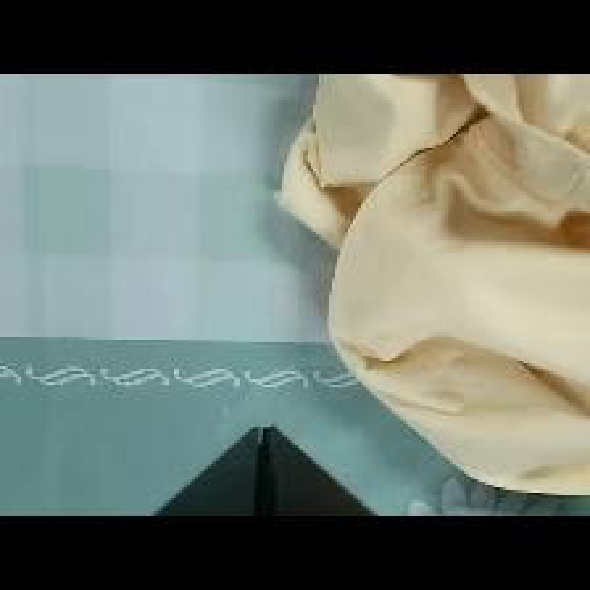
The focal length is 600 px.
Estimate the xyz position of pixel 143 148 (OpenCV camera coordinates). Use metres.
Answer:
(-0.055, -0.088, 0.296)

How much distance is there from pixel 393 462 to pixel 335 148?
0.574ft

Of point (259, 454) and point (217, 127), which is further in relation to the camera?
point (217, 127)

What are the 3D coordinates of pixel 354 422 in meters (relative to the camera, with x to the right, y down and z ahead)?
(0.054, 0.053, 0.335)

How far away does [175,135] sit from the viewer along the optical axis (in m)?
0.30

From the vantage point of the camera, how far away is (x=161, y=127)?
0.29m

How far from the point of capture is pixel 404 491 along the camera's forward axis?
0.35 m

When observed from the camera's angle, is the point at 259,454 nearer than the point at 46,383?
Yes

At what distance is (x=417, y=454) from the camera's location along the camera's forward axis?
34.2 cm

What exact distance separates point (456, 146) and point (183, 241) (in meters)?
0.14

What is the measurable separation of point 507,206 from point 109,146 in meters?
0.19

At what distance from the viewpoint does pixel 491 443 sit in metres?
0.29

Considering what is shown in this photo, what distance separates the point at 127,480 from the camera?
0.33 metres

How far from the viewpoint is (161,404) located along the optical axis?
32.3 cm

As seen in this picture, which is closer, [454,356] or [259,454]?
[259,454]

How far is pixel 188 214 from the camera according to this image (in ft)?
1.00

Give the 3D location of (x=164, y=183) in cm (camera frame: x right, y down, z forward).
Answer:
(-4.6, -7.2, 30.1)

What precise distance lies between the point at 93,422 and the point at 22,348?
5.3 centimetres

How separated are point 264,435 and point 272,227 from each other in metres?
0.15

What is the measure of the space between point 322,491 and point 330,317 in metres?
0.17

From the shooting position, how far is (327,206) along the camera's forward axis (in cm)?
30.4
